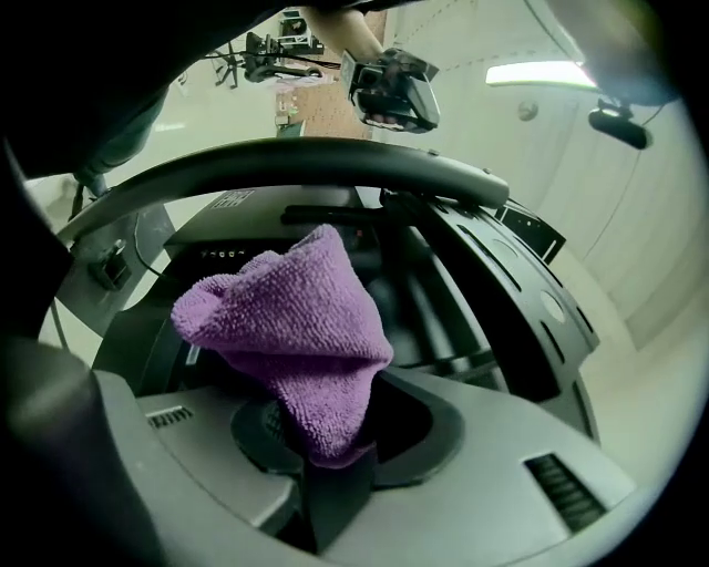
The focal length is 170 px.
**Question:** How far back from the lens is the spot at pixel 414,256?
A) 24.6 centimeters
B) 5.3 centimeters
C) 2.5 centimeters
D) 11.4 centimeters
**Answer:** A

**Question:** How much farther into the scene does the spot at pixel 371,223 lie than the spot at pixel 415,199?
A) 1.7 centimeters
B) 2.7 centimeters
C) 6.8 centimeters
D) 4.3 centimeters
**Answer:** C

**Question:** What's the depth to the spot at pixel 390,297?
A) 18.9 centimeters
B) 41.6 centimeters
**Answer:** A

**Question:** Has the spot at pixel 290,131 got more than 200 centimeters of space between it and the camera?
A) No
B) Yes
**Answer:** B

**Question:** Work out whether the spot at pixel 307,209 or the spot at pixel 443,137 is the more distant one.
A) the spot at pixel 307,209
B) the spot at pixel 443,137
**Answer:** B

